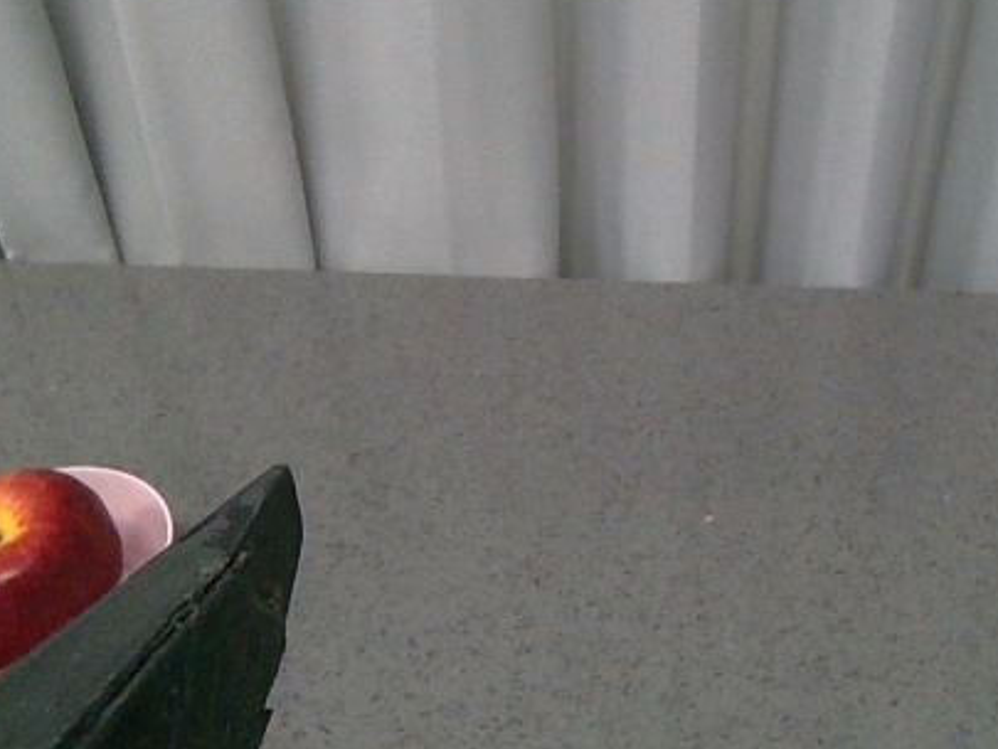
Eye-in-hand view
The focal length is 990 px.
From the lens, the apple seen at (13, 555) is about 14.6 inches away.
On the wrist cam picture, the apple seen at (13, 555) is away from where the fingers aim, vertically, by 8.2 inches down.
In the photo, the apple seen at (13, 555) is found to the left of the gripper.
